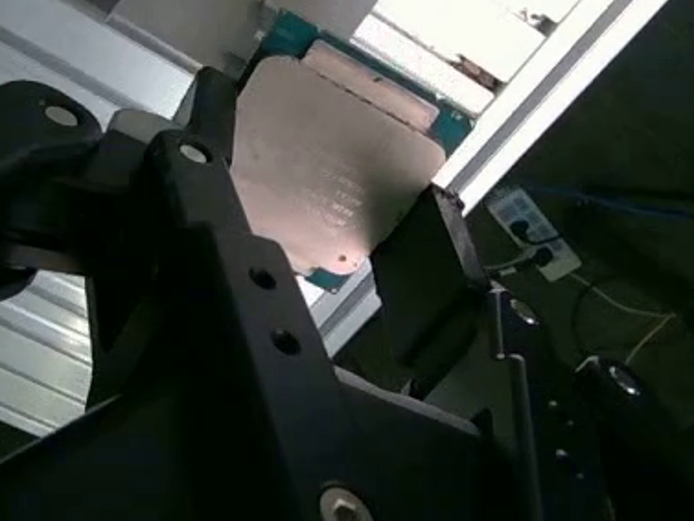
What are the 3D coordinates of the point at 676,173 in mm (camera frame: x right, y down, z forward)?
(601, -161, 1386)

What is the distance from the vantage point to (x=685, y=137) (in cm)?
134.1

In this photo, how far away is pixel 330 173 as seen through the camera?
0.148 m

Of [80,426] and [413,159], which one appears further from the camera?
[413,159]

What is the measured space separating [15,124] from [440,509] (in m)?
0.071

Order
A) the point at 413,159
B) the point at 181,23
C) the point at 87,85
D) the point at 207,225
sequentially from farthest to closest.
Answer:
the point at 87,85, the point at 181,23, the point at 413,159, the point at 207,225

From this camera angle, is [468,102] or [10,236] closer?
[10,236]

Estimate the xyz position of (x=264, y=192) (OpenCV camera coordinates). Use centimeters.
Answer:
(-1.7, -1.4, 15.0)

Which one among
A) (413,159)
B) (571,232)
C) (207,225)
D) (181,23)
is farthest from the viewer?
(571,232)

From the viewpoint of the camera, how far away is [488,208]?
1400mm

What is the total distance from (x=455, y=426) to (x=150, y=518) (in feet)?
0.145

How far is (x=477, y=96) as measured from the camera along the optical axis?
15.63 inches

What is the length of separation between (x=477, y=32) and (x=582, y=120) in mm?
1004

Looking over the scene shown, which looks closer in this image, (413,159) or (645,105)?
(413,159)

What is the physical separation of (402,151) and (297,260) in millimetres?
35

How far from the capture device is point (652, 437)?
110 millimetres

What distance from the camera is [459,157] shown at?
0.420 m

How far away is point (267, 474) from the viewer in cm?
6.5

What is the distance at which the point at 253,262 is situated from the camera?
0.088 meters

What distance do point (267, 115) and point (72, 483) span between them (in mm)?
90

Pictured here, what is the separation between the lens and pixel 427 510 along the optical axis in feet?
0.263

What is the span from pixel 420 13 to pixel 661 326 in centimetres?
138.3

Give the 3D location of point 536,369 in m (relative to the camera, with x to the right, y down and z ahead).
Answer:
(0.026, 0.015, 0.106)
